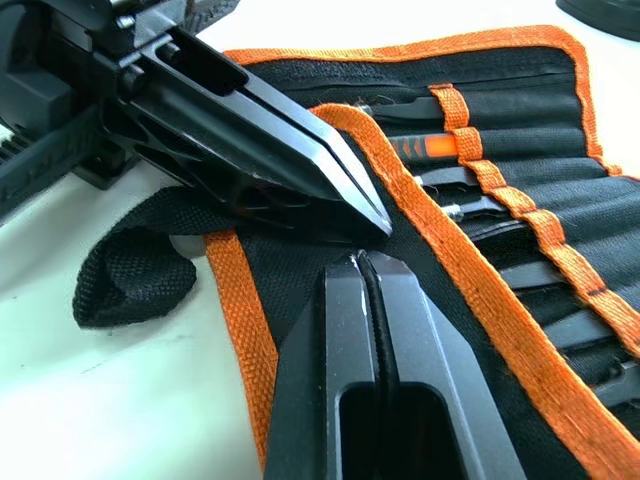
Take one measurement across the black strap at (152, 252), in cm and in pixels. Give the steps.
Actual size ≈ 4.1 cm
Edges: (100, 326), (196, 192)
Size in pixels = sqrt((196 - 100)^2 + (326 - 192)^2) = 165 px
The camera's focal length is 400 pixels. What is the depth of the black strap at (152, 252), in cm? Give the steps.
Depth = focal length * actual size / size in pixels = 400 * 4.1 / 165 = 9.9 cm
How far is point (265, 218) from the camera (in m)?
0.11
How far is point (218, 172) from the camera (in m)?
0.10
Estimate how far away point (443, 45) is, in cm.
15.8
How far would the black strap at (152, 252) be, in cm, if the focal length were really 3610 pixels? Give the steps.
Depth = focal length * actual size / size in pixels = 3610 * 4.1 / 165 = 89.7 cm
